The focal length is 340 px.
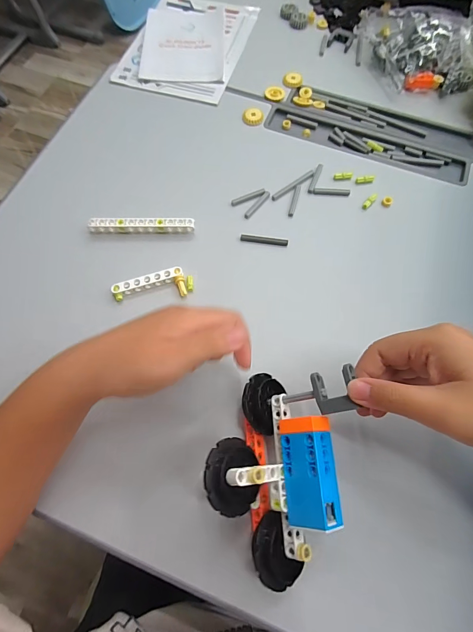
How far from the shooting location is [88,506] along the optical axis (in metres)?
0.269

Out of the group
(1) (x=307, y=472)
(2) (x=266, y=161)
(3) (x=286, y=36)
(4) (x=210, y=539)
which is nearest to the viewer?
(1) (x=307, y=472)

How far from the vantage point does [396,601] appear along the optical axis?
25.3 centimetres

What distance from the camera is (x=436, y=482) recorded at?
0.907 ft

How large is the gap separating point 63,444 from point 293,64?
0.511 m

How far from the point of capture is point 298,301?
33.6cm

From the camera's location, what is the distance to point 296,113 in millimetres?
419

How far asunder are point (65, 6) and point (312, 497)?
1928mm

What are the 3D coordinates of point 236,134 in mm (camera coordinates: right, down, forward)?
(0, -216, 405)

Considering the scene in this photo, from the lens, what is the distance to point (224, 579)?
0.253m

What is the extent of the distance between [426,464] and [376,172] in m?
0.303

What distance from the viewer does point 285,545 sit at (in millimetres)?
235

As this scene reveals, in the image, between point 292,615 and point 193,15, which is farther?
point 193,15

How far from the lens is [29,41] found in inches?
49.89

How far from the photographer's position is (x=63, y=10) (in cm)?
137.2

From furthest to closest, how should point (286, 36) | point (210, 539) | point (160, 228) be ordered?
point (286, 36) → point (160, 228) → point (210, 539)

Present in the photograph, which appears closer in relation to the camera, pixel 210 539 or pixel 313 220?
pixel 210 539

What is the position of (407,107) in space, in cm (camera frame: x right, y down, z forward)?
(21.2, -25.9, 42.3)

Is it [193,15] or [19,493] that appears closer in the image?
[19,493]

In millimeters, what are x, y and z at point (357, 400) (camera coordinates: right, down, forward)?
(78, 54, 219)

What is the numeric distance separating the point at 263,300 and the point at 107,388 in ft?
0.582

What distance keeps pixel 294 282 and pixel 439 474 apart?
0.674 feet

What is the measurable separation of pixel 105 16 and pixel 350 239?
1606 millimetres
